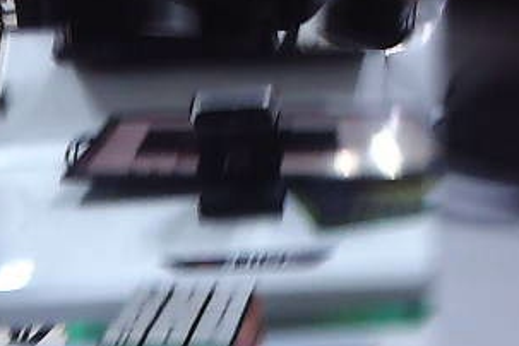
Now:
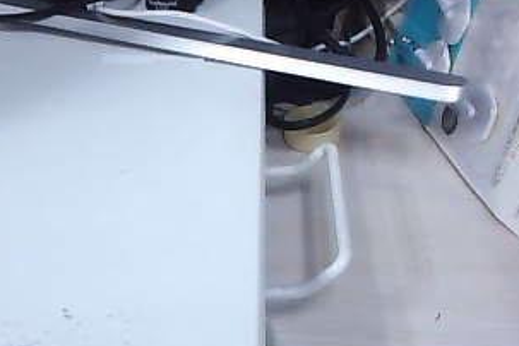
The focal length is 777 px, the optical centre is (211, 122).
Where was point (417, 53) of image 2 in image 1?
out of view
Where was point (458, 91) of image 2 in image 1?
out of view
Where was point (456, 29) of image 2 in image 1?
out of view
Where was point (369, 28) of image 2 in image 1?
out of view
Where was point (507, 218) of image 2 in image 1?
out of view
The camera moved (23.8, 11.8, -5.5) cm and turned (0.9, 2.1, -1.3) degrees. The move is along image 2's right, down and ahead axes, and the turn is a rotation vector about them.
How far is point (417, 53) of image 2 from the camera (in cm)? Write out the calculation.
Match in image 1: out of view, so can't triangulate
Estimated depth ≈ 45.6 cm
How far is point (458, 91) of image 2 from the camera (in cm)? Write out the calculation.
Match in image 1: out of view, so can't triangulate
Estimated depth ≈ 36.4 cm
